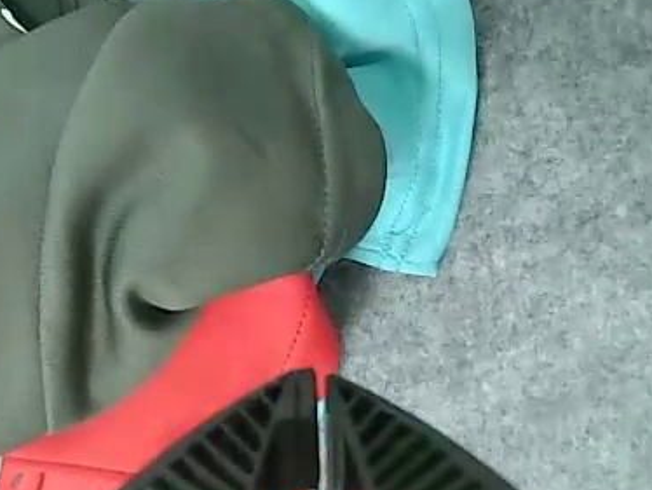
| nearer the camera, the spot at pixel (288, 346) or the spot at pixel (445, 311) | spot at pixel (288, 346) |
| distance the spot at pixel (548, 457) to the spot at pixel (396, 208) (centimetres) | 9.5 |
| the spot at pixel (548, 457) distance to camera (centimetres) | 25.0 |
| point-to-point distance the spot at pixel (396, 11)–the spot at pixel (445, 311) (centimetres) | 9.4 |
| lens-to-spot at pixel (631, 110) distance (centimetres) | 23.0 |
